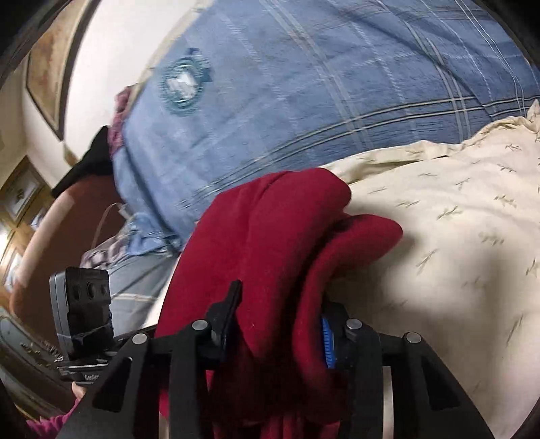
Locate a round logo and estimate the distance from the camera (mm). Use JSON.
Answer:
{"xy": [184, 84], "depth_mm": 305}

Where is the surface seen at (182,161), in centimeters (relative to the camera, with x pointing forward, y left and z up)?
(41.0, 20.2, 15.0)

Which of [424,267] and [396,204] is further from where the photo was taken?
[396,204]

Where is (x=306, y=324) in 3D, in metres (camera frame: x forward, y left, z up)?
(0.079, -0.014, -0.040)

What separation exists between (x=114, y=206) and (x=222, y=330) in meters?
0.84

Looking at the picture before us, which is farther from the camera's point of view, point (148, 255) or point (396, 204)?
point (148, 255)

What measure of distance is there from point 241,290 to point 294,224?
4.2cm

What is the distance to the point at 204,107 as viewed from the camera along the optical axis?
32.0 centimetres

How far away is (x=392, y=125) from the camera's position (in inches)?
8.09

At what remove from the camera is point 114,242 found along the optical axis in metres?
0.59

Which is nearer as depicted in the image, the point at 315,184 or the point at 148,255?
the point at 315,184

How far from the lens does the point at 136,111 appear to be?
399 mm

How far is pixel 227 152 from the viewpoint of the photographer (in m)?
0.35

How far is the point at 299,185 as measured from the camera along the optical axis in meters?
0.12

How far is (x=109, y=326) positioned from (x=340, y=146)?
36.4cm

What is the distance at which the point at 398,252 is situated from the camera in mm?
156

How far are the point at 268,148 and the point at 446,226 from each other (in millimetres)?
266

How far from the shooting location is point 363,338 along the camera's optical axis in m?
0.07
